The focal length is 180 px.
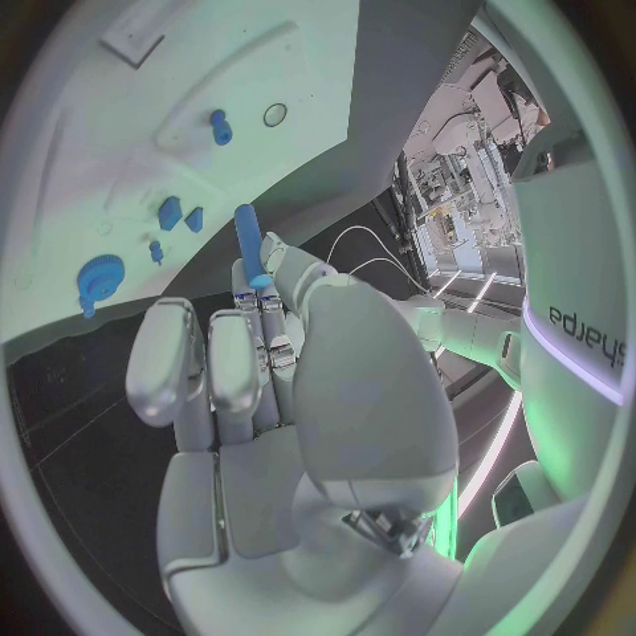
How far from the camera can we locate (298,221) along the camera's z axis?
435mm

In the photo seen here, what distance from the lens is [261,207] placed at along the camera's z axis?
0.874 feet

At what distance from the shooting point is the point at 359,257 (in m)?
0.65

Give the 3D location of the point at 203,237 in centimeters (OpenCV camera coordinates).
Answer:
(-16.5, -9.6, 23.2)

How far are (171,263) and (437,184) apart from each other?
4316mm

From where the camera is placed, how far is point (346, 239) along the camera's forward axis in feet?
2.12

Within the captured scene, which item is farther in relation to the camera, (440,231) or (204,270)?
(440,231)

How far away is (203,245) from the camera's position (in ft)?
0.83

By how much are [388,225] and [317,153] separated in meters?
0.54

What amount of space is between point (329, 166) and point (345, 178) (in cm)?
8.8

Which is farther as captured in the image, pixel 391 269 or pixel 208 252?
pixel 391 269

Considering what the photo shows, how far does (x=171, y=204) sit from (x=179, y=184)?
16 millimetres

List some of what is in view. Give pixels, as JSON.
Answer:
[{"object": "blue peg", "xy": [248, 243]}]

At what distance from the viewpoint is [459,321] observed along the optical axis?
0.33 meters

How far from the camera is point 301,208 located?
36.9 cm

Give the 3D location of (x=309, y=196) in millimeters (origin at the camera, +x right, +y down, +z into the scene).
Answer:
(-5, -195, 331)

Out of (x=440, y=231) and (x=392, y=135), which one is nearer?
(x=392, y=135)

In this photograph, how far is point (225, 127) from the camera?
0.09m
